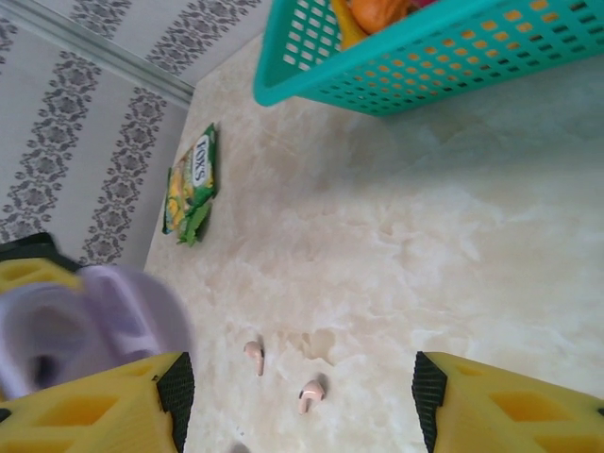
Input: Do you know how far the fingertips are from the pink earbud near (255,351)? Answer in a sentence.
Output: It's 27.8 cm.
